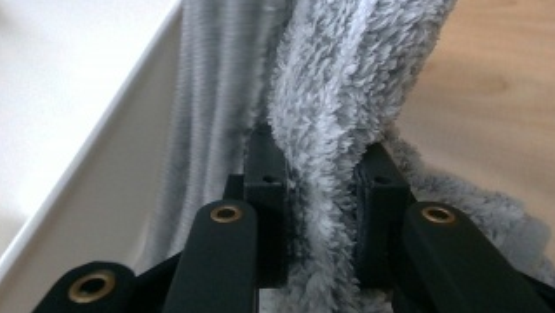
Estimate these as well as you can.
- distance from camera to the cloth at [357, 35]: 0.079 m.
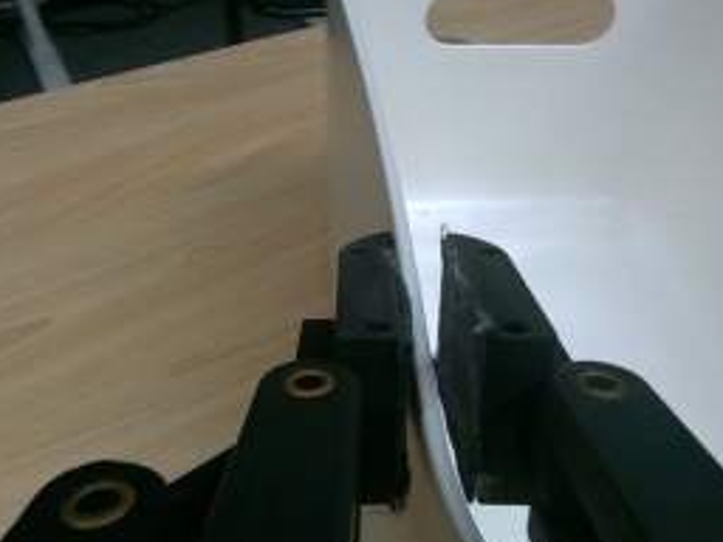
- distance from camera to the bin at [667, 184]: 0.292 m.
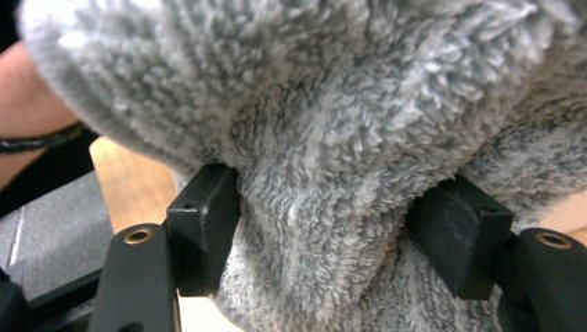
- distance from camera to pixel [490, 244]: 0.068 m.
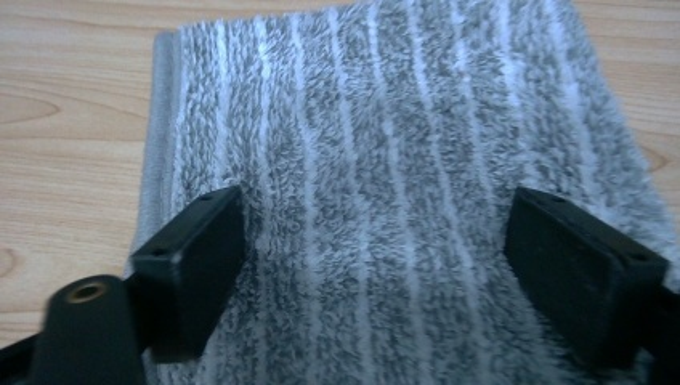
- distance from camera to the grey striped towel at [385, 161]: 0.101 m.
